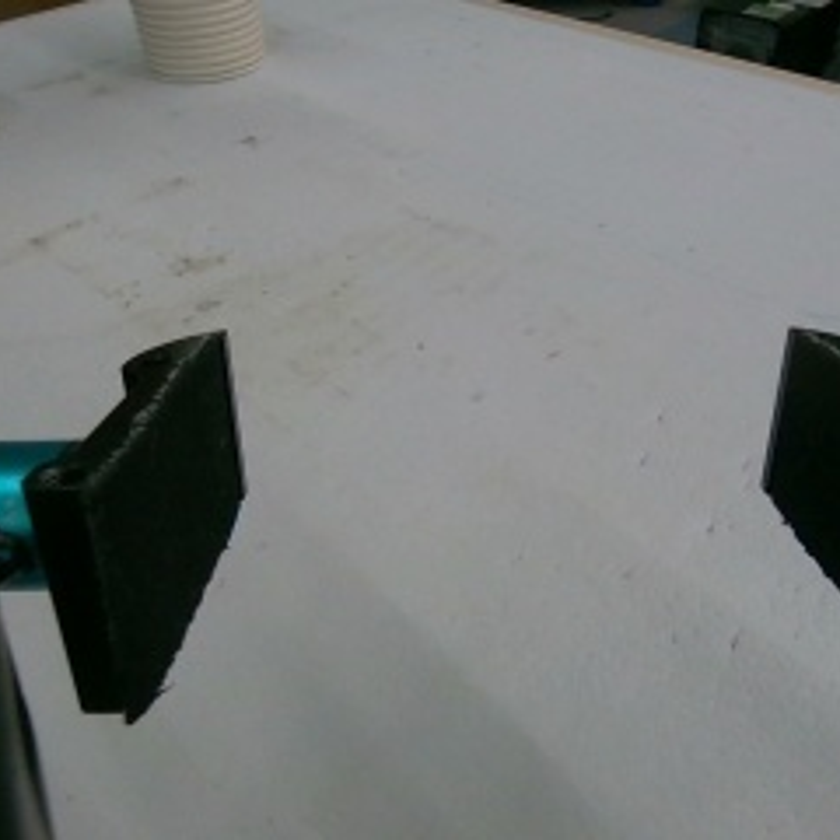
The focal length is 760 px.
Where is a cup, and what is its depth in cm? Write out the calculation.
Location: (201, 40)
Endpoints: (141, 40), (260, 40)
Span in the image = 260 − 141 = 119 px
True span ≈ 6.7 cm
Depth = focal length × true span ÷ span in the image = 760 × 6.7 ÷ 119 = 42.8 cm
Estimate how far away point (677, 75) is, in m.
0.43
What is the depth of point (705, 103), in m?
0.40
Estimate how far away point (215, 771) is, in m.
0.16
